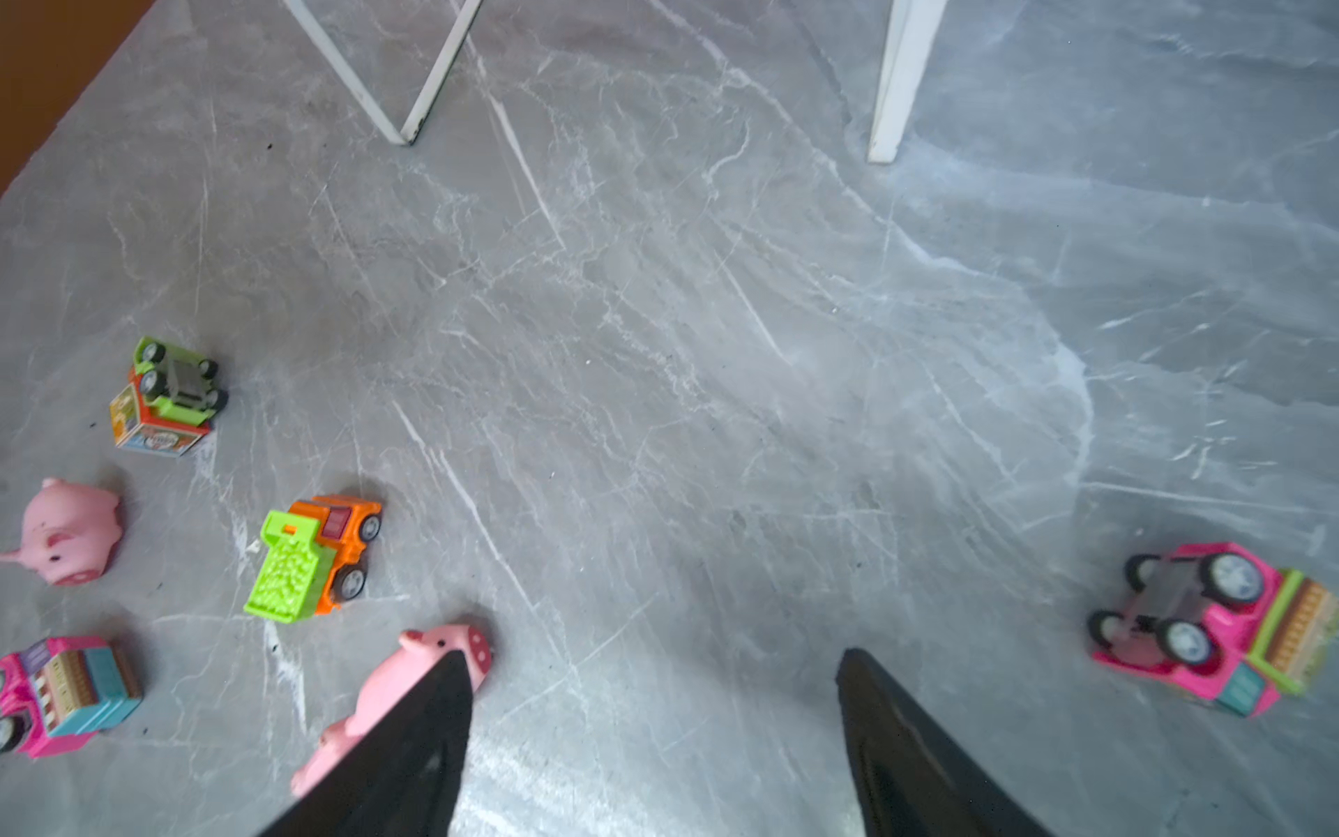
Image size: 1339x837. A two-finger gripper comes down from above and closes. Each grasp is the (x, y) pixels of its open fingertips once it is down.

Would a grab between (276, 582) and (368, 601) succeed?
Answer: Yes

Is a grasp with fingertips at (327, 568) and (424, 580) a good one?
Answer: No

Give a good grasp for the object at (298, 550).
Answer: [[325, 644], [334, 478]]

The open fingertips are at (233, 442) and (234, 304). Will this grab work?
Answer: No

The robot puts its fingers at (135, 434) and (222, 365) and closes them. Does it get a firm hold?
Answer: Yes

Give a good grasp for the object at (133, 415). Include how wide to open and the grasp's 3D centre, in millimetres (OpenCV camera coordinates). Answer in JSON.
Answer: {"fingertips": [[123, 451], [236, 359]], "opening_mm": 74, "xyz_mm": [-259, 0, 256]}

